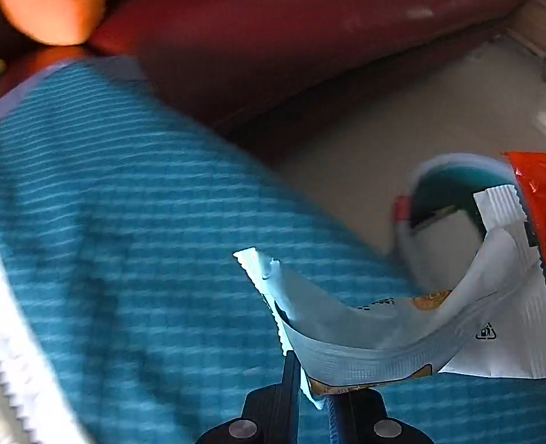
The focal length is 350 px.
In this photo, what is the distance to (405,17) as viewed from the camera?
2.293 feet

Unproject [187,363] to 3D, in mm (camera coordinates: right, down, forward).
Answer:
(-50, 78, 184)

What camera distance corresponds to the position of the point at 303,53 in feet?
1.878

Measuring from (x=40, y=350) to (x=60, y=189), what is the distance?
0.433ft

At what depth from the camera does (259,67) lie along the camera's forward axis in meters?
0.537

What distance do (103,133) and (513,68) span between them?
1.858m

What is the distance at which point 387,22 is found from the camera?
66.7 centimetres

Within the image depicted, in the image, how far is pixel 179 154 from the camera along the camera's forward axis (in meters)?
0.269

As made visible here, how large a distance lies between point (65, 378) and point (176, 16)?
641 millimetres

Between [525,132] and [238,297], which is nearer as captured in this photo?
[238,297]

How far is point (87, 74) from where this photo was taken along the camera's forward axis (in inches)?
14.15

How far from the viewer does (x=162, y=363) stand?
0.604 ft

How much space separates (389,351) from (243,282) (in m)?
0.133

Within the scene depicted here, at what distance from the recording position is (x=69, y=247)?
0.734ft

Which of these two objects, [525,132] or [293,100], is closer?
[293,100]

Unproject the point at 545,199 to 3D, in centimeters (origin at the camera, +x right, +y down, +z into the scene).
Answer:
(14.8, -1.8, 15.1)

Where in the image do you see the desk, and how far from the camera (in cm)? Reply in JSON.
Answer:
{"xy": [138, 258], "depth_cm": 22.1}

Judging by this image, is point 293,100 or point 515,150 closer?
point 293,100
